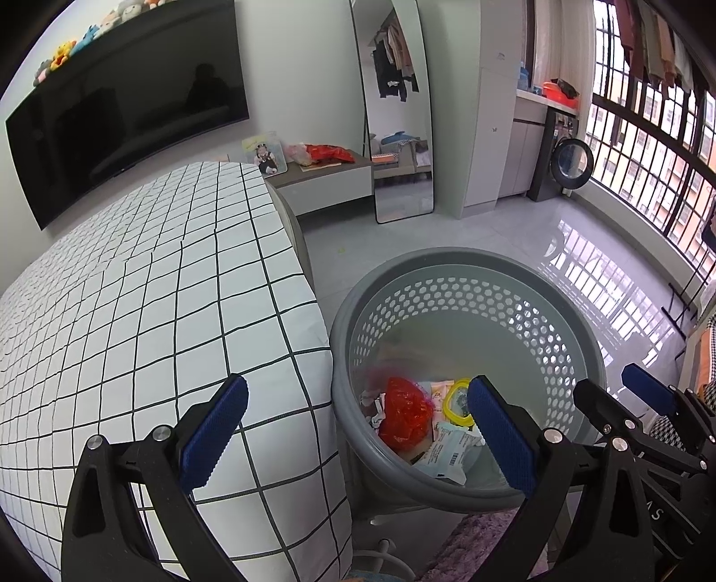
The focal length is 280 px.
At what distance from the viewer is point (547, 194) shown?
1.81m

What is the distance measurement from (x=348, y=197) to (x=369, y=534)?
148.2 cm

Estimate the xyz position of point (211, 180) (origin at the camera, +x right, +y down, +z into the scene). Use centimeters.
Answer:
(-26.8, -21.7, 41.6)

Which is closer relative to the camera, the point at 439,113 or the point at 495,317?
the point at 495,317

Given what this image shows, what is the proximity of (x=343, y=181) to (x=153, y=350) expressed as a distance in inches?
51.90

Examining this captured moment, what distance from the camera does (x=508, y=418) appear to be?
0.250 feet

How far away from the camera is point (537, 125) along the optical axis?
4.426 feet

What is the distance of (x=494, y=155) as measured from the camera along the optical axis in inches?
52.95

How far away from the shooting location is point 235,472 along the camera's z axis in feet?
0.40

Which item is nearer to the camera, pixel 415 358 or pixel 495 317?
pixel 495 317

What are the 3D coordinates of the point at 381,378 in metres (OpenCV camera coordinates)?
(0.029, 0.102, 0.343)

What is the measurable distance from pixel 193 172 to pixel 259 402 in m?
0.56

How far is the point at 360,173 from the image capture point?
1.32 meters

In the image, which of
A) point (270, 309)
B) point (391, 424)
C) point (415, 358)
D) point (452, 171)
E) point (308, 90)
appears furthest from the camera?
point (452, 171)

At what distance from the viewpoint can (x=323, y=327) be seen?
19.8 centimetres

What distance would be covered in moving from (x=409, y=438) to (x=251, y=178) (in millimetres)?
450

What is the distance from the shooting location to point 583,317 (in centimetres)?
21.4
